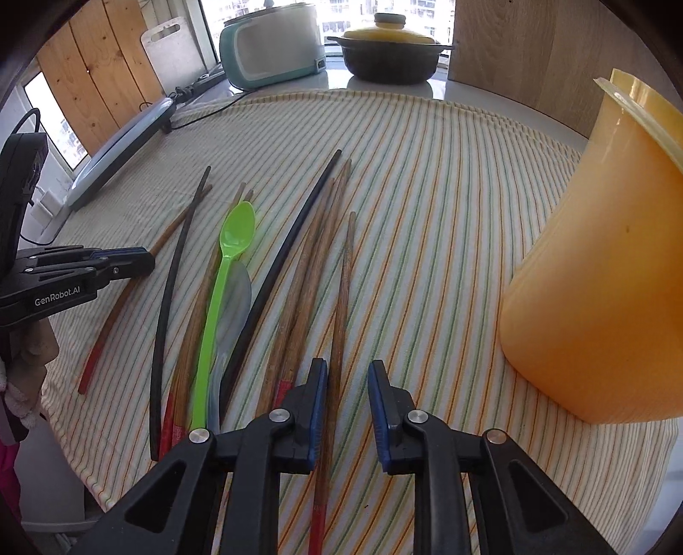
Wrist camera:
From the viewpoint, pixel (423, 124) is farther than pixel (271, 347) by approximately 9 cm.
The distance from pixel (423, 124) to pixel (423, 248) is 17 cm.
The distance between the lens and pixel (297, 103) is 26 cm.
The direct distance between pixel (271, 347) and pixel (279, 113) works out to 27 cm.
Pixel (423, 248) appears at a camera distance of 16 cm.
Measured in 3D, the distance from pixel (247, 313) to pixel (472, 120) is 31 cm.
